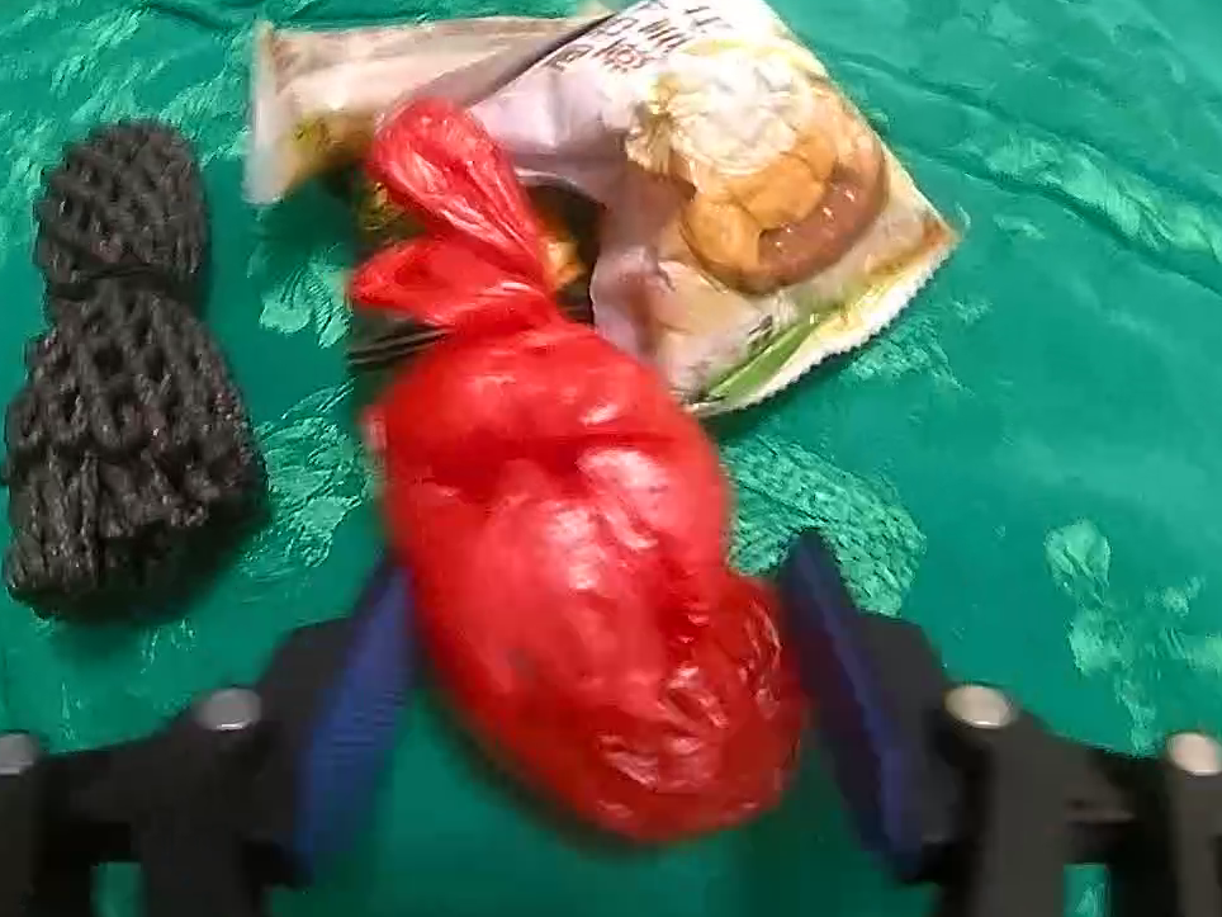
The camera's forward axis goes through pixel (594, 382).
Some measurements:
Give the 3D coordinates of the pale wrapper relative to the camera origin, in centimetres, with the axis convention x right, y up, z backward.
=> (-4.6, 5.9, -14.5)
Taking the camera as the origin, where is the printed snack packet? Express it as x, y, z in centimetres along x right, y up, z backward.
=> (2.9, 3.5, -13.1)
